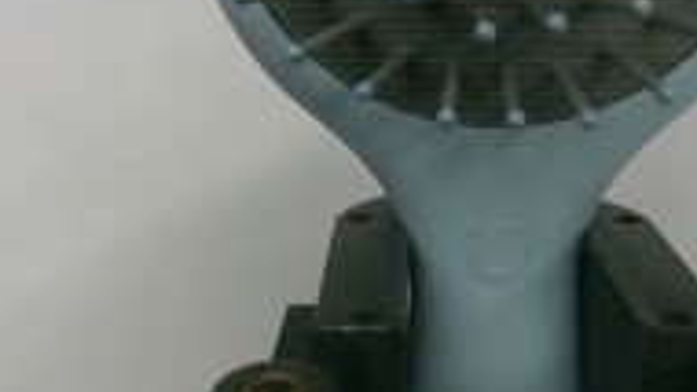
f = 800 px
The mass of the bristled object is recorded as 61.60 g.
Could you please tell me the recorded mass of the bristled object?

61.60 g

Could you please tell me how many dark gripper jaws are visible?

There are two dark gripper jaws visible.

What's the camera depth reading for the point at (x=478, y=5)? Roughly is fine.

82 mm.

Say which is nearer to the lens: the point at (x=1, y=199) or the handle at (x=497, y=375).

The handle at (x=497, y=375).

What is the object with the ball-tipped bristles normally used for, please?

Brushing and detangling hair

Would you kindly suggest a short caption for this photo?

Blue hairbrush between black gripper jaws

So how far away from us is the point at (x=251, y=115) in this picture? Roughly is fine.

198 mm.

